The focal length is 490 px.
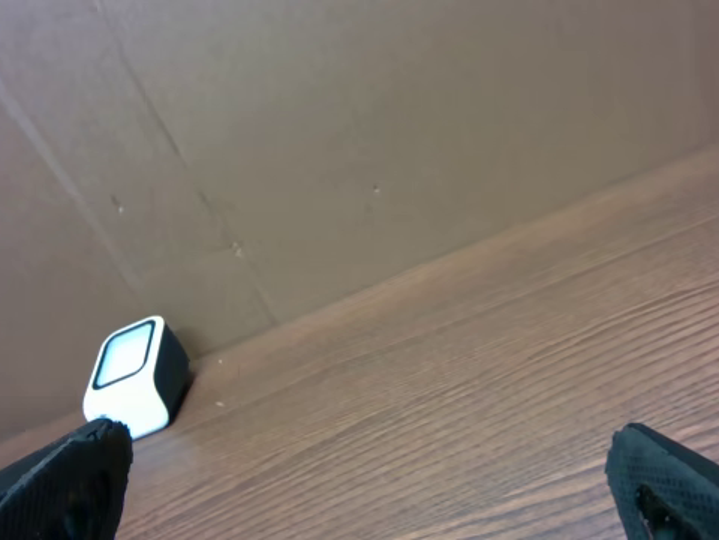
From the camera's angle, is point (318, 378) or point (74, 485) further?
point (318, 378)

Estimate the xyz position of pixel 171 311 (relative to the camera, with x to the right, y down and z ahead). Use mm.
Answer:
(-251, 55, 661)

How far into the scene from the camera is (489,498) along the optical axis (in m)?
0.30

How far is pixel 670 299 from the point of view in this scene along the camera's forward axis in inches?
15.13

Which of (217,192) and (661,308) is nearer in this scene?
(661,308)

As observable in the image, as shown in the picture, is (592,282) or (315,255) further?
(315,255)

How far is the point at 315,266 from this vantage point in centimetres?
64.4

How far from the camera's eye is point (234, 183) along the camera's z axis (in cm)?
60.0

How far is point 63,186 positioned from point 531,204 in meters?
0.58

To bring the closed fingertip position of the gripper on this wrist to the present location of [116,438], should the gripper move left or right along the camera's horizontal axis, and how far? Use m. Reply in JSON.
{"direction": "left", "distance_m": 0.049}

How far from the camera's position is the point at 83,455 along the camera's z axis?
0.08 m

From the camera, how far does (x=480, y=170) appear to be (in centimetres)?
60.6

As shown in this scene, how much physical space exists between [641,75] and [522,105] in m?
0.15

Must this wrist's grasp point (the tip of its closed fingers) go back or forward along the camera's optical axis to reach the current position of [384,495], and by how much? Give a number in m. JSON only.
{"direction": "forward", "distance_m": 0.241}

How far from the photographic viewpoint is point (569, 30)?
1.802 ft

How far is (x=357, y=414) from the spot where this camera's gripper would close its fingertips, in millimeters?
346

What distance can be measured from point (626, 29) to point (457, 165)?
0.25m

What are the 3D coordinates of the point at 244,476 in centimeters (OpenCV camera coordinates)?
(-9.8, 17.6, 41.9)

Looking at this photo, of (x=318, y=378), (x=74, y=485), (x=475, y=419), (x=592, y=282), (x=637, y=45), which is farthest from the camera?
(x=637, y=45)

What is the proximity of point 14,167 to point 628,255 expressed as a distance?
688mm

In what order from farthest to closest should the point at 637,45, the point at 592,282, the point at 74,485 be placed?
1. the point at 637,45
2. the point at 592,282
3. the point at 74,485

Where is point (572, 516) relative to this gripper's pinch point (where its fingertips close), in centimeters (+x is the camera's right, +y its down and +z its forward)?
(11.6, 10.4, 17.1)

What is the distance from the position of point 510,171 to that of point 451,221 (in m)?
0.10

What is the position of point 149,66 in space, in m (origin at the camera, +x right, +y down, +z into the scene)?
(-0.234, -0.226, 0.548)

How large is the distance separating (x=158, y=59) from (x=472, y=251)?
431 millimetres

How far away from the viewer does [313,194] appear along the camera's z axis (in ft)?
2.00

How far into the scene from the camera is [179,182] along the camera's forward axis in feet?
1.96
